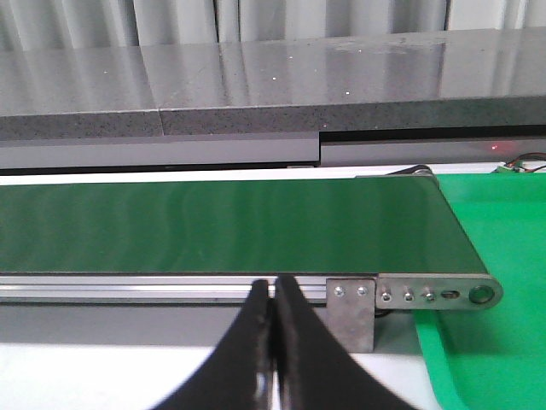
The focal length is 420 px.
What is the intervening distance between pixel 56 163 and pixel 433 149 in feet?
1.799

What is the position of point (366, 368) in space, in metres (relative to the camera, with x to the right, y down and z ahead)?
(0.065, 0.123, 0.302)

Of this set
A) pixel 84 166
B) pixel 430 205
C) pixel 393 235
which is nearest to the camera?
pixel 393 235

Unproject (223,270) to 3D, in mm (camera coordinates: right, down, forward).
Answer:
(-38, 53, 301)

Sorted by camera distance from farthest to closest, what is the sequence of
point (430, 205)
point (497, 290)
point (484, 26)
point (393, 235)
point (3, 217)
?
1. point (484, 26)
2. point (3, 217)
3. point (430, 205)
4. point (393, 235)
5. point (497, 290)

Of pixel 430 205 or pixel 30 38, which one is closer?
pixel 430 205

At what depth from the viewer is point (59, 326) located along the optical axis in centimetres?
36.0

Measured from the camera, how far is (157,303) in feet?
1.078

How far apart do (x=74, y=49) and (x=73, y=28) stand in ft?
0.171

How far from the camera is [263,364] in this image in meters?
0.075

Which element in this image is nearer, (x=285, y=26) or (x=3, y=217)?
(x=3, y=217)

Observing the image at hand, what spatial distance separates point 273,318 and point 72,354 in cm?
30.5

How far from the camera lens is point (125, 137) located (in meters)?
0.592

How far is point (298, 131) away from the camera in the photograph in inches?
22.48

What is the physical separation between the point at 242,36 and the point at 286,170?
0.598 metres

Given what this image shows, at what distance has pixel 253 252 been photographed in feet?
1.037

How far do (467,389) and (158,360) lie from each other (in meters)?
0.220

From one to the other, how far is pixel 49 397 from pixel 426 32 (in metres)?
1.021

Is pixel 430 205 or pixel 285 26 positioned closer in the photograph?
pixel 430 205

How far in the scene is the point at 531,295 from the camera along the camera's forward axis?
34.6 cm

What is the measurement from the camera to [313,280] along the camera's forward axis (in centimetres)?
29.0

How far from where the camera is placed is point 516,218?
0.447 metres

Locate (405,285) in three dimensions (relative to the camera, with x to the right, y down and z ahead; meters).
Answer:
(0.086, 0.060, 0.279)
